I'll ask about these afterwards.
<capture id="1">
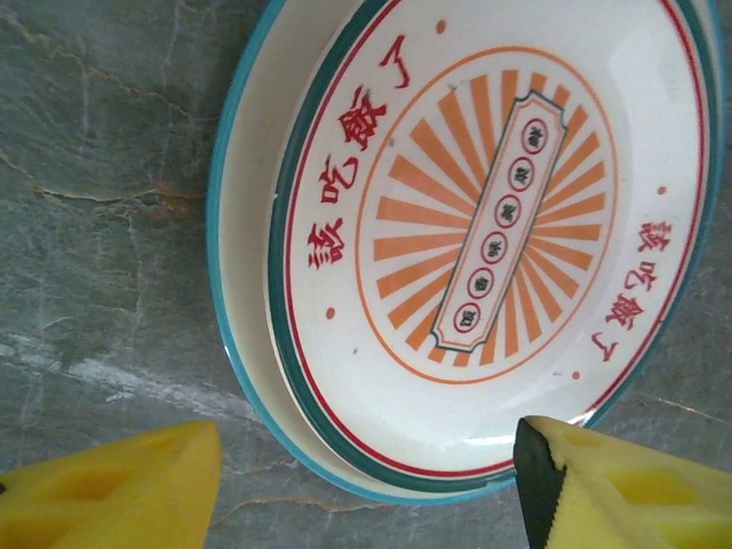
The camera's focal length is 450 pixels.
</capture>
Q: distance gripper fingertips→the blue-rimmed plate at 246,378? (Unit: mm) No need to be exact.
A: Estimated at 38 mm.
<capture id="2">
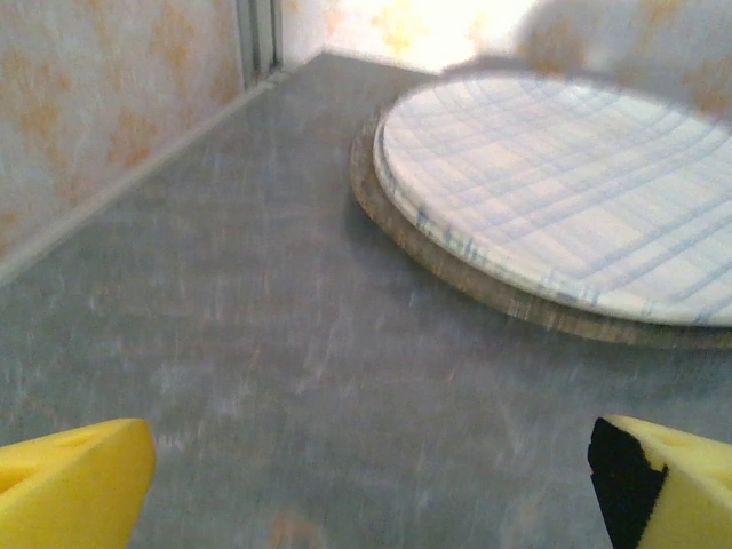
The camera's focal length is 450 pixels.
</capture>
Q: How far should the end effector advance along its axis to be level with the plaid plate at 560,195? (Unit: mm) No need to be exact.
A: Around 179 mm forward.
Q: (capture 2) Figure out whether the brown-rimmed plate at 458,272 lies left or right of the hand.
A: right
